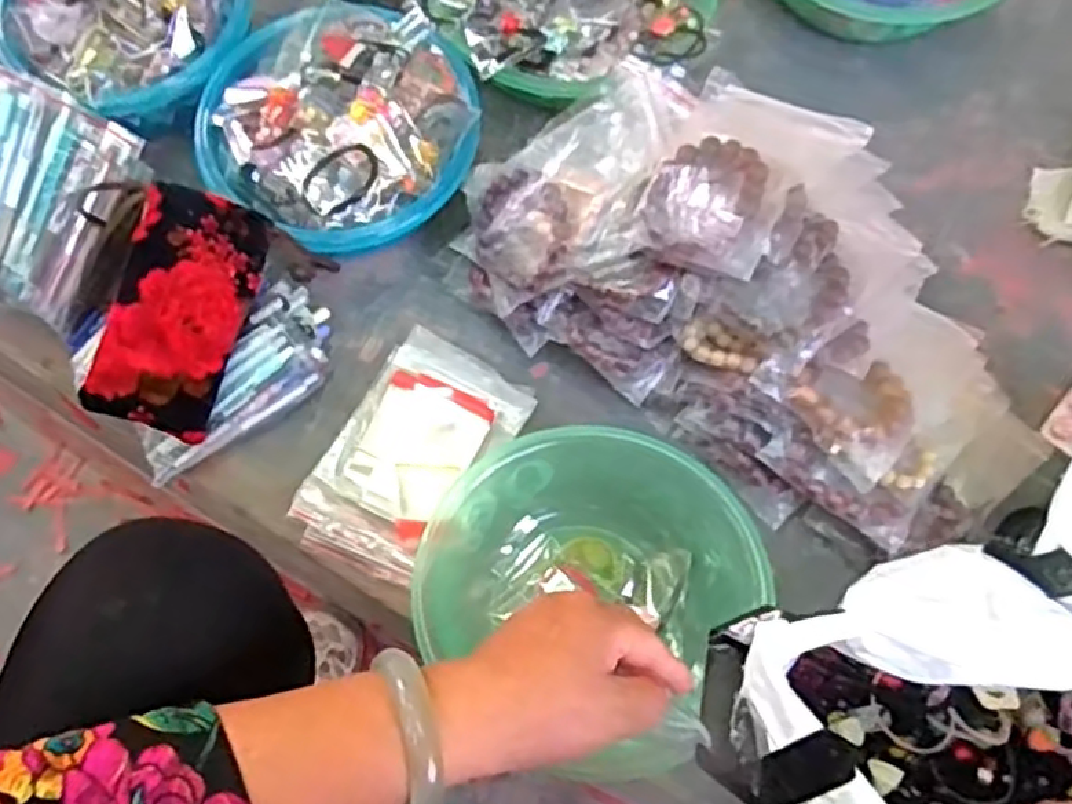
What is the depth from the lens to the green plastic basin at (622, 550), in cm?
61.9
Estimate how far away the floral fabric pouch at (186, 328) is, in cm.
63.8
